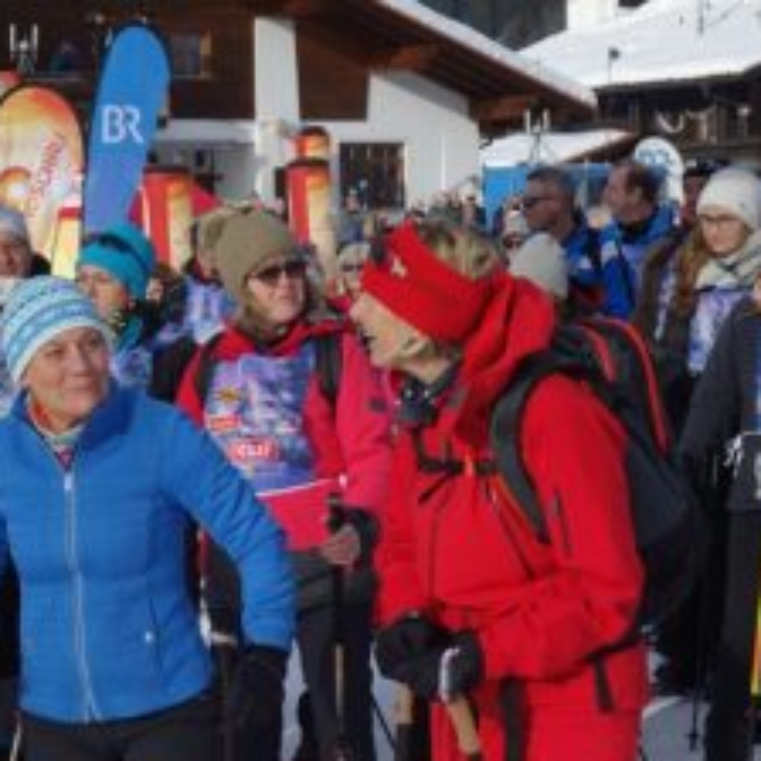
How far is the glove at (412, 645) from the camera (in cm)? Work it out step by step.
Edge pixels: (374, 639), (450, 639)
Actual span: about 13.4 cm
Apparent span = 450 - 374 = 76 px
Focal length: about 2790 px
Depth = focal length * actual span / apparent span = 2790 * 13.4 / 76 = 491.9 cm
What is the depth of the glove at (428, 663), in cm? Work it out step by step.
Edge pixels: (376, 656), (481, 656)
Actual span: about 18.2 cm
Apparent span = 481 - 376 = 105 px
Depth = focal length * actual span / apparent span = 2790 * 18.2 / 105 = 483.6 cm
